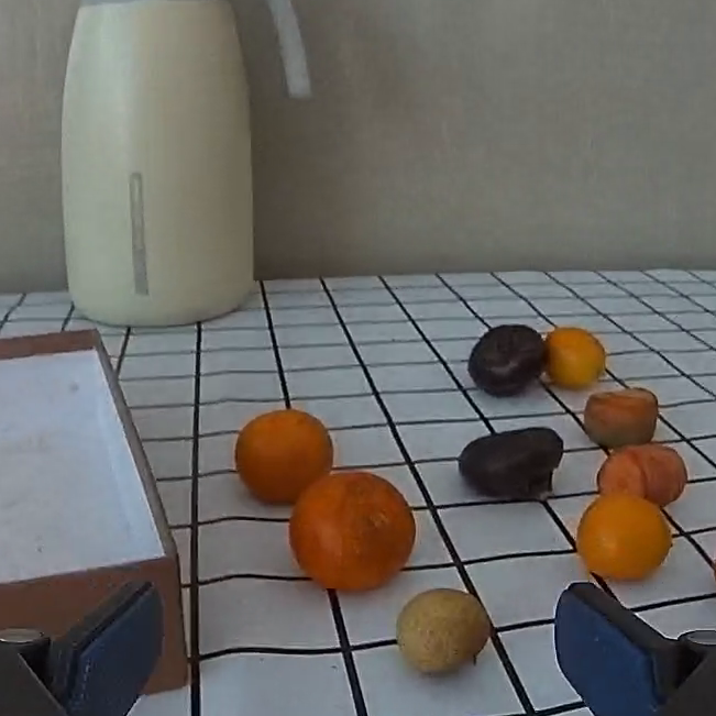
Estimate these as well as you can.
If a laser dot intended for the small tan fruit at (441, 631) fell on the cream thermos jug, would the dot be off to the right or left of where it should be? Left
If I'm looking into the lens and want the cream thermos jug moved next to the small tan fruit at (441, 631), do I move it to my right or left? Left
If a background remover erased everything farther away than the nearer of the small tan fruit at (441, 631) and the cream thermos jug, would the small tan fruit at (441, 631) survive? Yes
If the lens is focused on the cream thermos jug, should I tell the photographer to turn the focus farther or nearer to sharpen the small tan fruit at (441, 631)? Nearer
